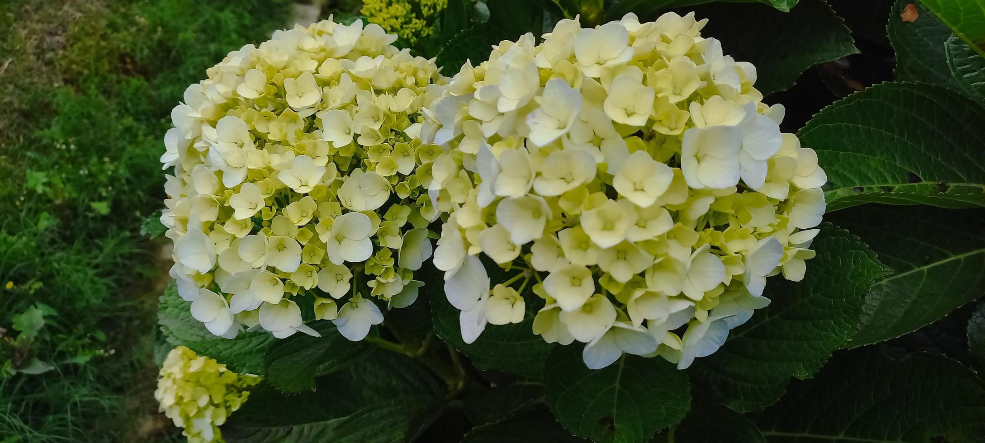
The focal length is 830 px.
<question>Tell me the distance between the spot at pixel x=227, y=151 and the green leaf at x=793, y=325.
1. 5.4 inches
2. 10.4 inches</question>
<answer>2</answer>
<question>The spot at pixel x=227, y=151 vs the spot at pixel x=909, y=38: is the first one nearer the camera?
1. Yes
2. No</question>
<answer>1</answer>
<question>Where along the depth axis is the spot at pixel x=970, y=104, counting from the camera?
1. 49.6 inches
2. 28.7 inches
3. 9.6 inches
4. 16.6 inches</question>
<answer>4</answer>
<question>How far back from the lens is the green leaf at x=793, y=325?
1. 14.8 inches
2. 25.4 inches</question>
<answer>1</answer>
<question>please estimate depth for the spot at pixel x=335, y=189
1. 24.6 inches
2. 41.1 inches
3. 14.7 inches</question>
<answer>3</answer>
